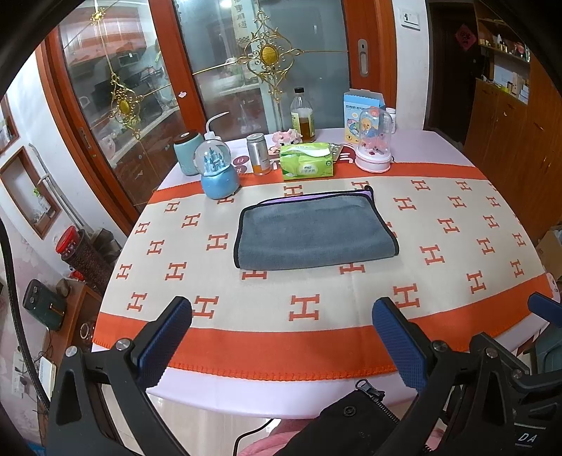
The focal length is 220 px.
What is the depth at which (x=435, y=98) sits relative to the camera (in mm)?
2150

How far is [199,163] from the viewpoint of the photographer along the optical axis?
1.566 feet

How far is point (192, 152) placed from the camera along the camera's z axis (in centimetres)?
61.8

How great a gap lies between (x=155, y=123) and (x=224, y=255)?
32.61 inches

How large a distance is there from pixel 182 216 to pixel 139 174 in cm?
79.3

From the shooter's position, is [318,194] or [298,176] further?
[298,176]

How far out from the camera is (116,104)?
26.02 inches

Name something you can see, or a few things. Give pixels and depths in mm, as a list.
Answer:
- pink dome toy [374,142]: 494 mm
- blue snow globe [220,170]: 508 mm
- green tissue pack [307,161]: 513 mm
- blue box [362,102]: 537 mm
- grey towel [314,233]: 413 mm
- metal can [259,153]: 552 mm

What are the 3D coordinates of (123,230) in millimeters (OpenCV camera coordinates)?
(-1090, -49, 1225)

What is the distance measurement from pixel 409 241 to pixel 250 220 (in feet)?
1.100

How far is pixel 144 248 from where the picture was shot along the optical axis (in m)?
0.480

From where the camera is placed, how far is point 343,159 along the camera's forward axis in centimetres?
60.1

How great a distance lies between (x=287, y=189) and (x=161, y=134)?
763 mm

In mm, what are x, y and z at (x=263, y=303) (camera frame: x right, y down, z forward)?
(-27, 109, 346)

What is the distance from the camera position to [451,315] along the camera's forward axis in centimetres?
26.3

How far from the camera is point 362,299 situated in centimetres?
32.3

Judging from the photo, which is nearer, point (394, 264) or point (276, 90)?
point (394, 264)

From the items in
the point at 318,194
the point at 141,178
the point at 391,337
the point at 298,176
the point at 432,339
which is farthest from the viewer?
the point at 141,178
